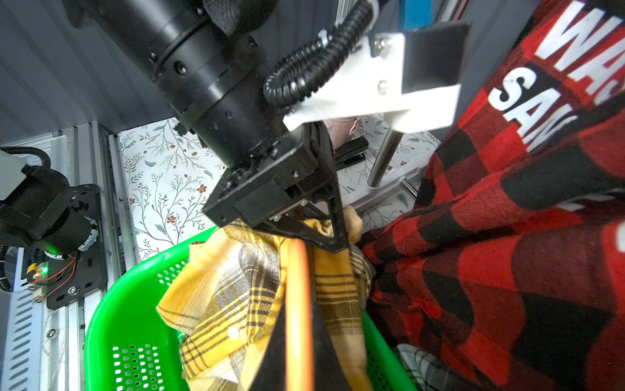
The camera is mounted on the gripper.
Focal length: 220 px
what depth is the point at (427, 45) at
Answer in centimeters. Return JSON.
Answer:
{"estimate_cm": 9.7}
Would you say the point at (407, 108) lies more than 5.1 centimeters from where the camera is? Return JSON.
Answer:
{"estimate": true}
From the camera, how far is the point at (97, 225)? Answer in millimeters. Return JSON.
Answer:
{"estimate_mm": 384}
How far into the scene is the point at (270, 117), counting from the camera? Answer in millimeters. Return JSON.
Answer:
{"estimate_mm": 112}
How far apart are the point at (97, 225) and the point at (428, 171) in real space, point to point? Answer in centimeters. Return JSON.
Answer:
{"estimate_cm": 54.4}
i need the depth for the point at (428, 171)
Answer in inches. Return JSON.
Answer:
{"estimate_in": 11.7}
